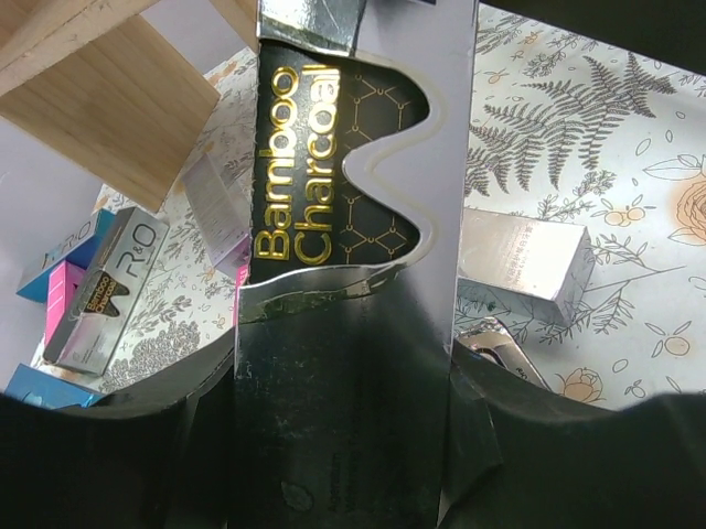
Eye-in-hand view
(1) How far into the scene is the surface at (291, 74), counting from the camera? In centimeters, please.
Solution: About 8 cm.
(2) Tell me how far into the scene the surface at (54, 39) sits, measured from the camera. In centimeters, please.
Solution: About 27 cm.
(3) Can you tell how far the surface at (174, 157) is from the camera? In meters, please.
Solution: About 0.57 m.
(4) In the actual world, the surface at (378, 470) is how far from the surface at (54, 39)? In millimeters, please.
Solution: About 318 mm.
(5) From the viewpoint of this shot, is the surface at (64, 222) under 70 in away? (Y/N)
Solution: Y.
